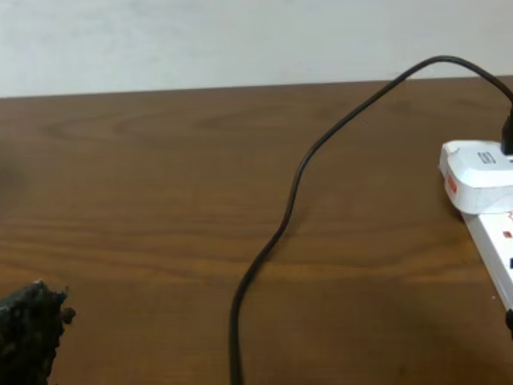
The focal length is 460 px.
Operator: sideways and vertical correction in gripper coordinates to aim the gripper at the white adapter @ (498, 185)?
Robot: 15.6 centimeters to the right / 8.2 centimeters down
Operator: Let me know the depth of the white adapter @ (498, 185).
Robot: About 32.0 centimeters
